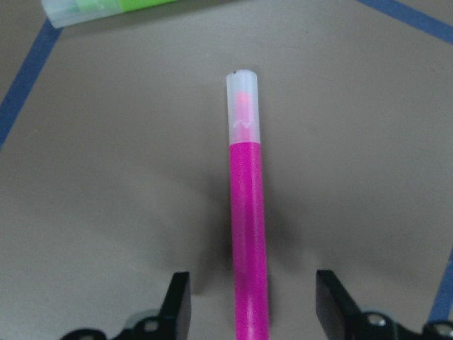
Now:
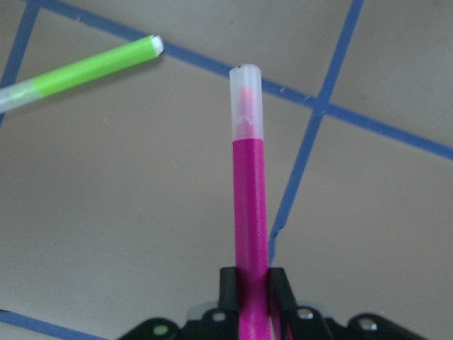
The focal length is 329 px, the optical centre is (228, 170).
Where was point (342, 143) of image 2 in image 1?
out of view
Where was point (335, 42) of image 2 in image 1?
out of view
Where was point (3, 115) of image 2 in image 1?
[60, 32]
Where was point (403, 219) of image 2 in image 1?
out of view
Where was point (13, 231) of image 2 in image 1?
[44, 212]
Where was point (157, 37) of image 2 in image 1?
out of view
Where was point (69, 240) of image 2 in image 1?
[129, 234]
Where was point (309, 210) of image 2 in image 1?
out of view
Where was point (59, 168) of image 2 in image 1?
[130, 120]
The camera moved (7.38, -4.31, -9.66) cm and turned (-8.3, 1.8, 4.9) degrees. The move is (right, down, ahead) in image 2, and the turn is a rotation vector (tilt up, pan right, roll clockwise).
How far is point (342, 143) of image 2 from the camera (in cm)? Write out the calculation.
In image 1: out of view, so can't triangulate
Depth ≈ 27.5 cm
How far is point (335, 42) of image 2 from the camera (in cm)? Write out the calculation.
In image 1: out of view, so can't triangulate
Depth ≈ 27.1 cm
